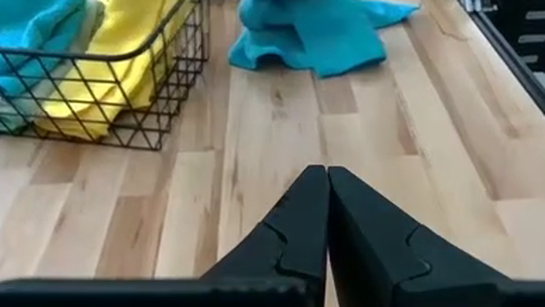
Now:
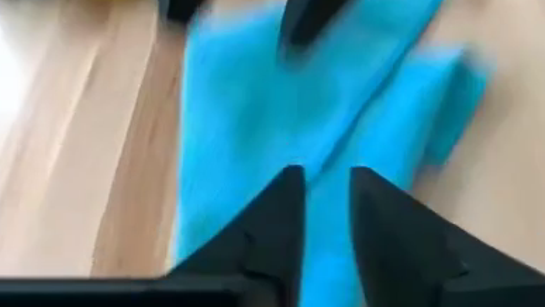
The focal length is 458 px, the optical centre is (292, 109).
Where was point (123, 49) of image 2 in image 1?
[91, 196]
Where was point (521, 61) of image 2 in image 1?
[447, 199]
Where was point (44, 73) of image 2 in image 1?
[12, 221]
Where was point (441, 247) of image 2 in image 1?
on the gripper
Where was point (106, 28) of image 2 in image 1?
[75, 175]
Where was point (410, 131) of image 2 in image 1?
hidden
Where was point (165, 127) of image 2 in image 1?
[131, 273]
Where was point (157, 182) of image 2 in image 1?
out of view
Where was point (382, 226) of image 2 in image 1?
on the gripper
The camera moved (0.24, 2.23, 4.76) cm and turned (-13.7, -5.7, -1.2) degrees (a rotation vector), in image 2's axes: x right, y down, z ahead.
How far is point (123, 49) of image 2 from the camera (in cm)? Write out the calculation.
Same point in image 1: (91, 196)
Lens distortion: small
Corrected for the turn = (91, 196) rotated by (13.7, 5.7, 1.2) degrees = (145, 81)
Parallax in y = 81 - 49 = 32 px
Pixels from centre = 81 - 109 = -28 px
Depth = (focal length * move down - pixels from centre * move ahead) / parallax = (458 * 2.23 - (-28) * 4.76) / 32 = (1021.34 - (-133.28)) / 32 = 1154.62 / 32 = 36.1 cm
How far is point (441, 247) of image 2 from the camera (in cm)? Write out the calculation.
Same point in image 1: it moves with the camera, so can't triangulate
Depth by eye: about 6.6 cm
